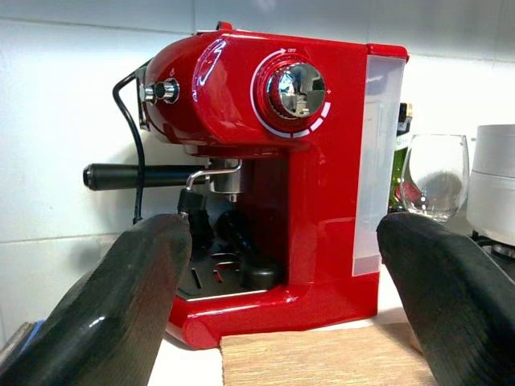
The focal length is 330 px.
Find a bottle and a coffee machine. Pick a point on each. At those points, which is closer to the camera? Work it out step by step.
Bottle: at (396, 205), depth ~ 44.3 cm
Coffee machine: at (288, 117), depth ~ 26.3 cm
Comparison: 26.3 < 44.3
Closer: coffee machine
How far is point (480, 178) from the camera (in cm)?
45.8
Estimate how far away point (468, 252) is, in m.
0.068
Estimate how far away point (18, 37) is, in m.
0.392
